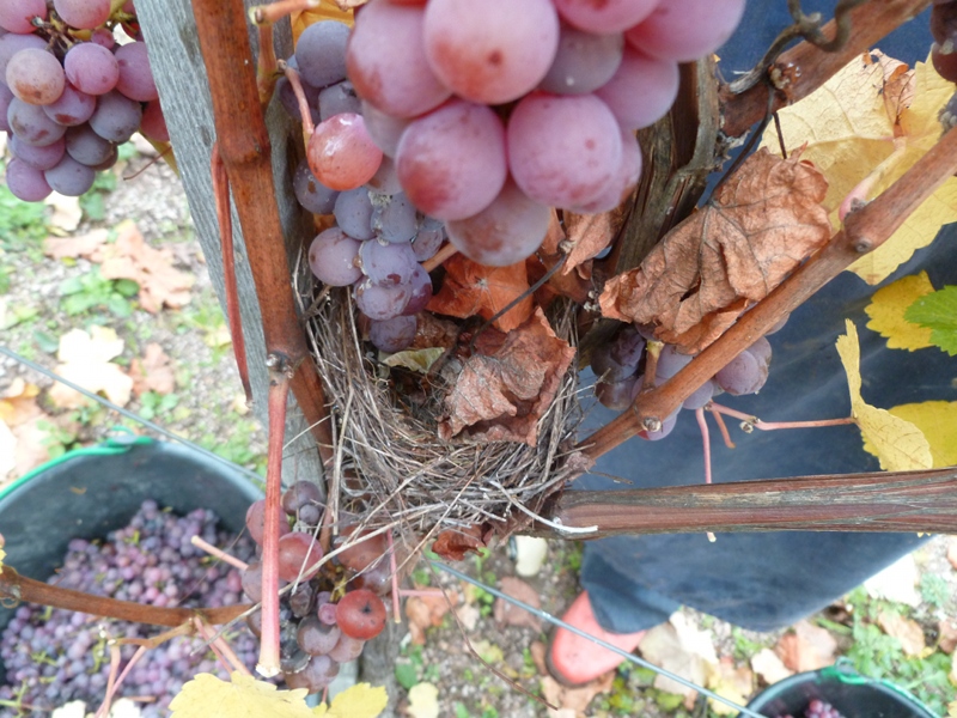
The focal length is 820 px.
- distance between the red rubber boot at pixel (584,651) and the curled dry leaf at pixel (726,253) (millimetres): 490
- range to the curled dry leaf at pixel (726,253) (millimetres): 236
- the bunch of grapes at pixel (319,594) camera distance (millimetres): 331
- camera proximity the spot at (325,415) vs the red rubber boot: spot at (325,415)
